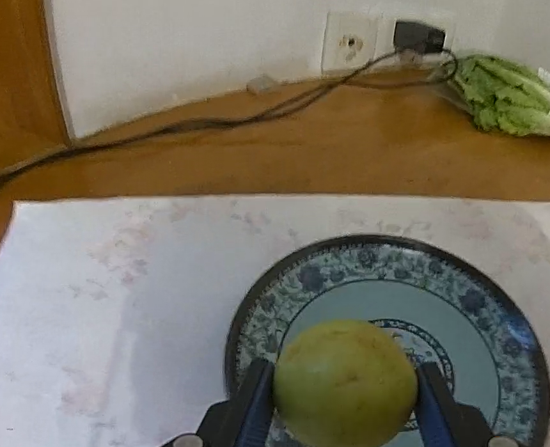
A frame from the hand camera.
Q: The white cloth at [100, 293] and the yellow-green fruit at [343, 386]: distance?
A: 18.7 centimetres
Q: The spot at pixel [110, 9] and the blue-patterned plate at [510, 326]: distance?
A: 43.3 centimetres
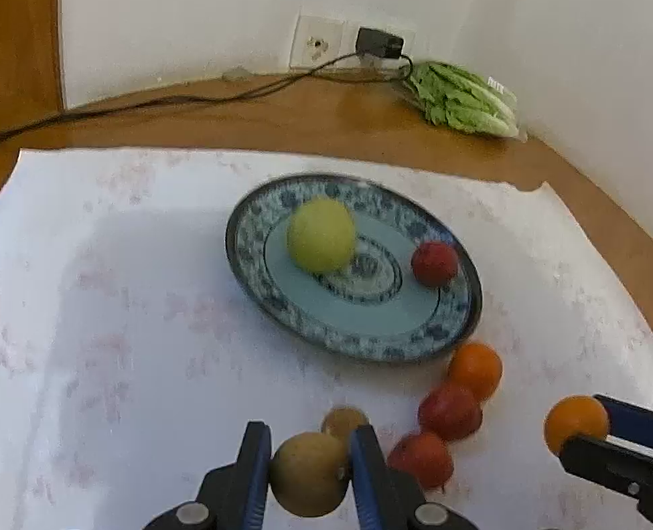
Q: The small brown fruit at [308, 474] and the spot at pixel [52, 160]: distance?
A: 35.1 centimetres
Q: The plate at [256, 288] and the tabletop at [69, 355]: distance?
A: 11.1 centimetres
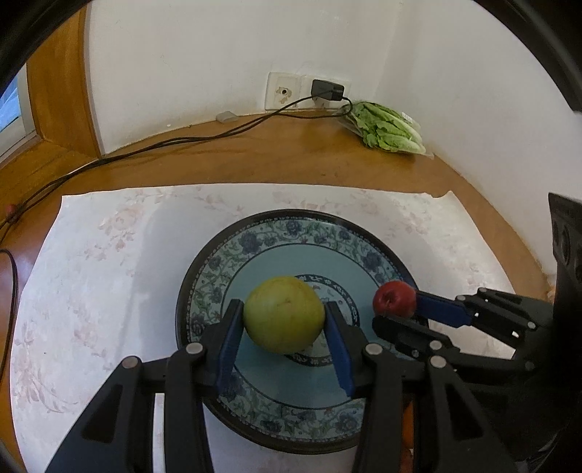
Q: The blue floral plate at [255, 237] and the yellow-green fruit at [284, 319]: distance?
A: 8.6 centimetres
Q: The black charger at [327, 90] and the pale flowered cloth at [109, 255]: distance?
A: 48.8 centimetres
